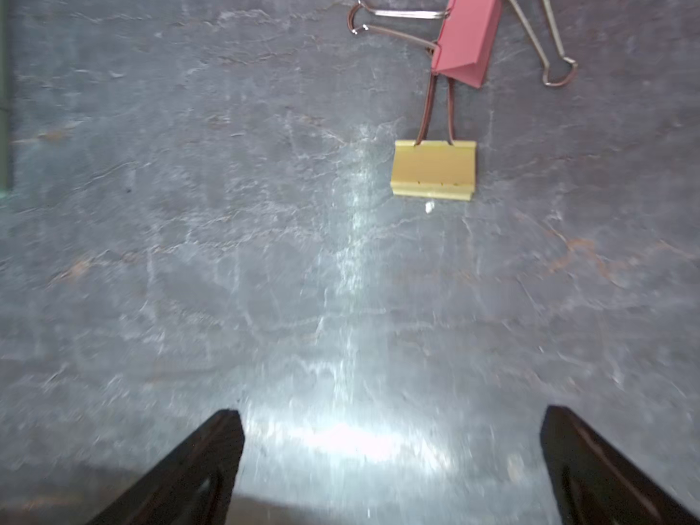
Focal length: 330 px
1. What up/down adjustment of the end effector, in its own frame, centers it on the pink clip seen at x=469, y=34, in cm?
Move 11 centimetres up.
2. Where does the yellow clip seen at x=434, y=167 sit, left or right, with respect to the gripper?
Right.
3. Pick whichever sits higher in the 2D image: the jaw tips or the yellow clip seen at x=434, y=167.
The yellow clip seen at x=434, y=167 is higher in the 2D image.
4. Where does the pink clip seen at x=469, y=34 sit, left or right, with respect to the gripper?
Right.
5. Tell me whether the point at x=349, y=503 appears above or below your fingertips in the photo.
In the photo, the point at x=349, y=503 is below the fingertips.
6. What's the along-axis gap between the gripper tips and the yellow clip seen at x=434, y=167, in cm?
Close to 13 centimetres.
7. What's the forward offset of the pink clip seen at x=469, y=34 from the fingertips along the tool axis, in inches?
6 inches more.
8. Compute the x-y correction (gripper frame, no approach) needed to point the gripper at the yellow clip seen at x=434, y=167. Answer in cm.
You'd move 3 centimetres right and 4 centimetres up.
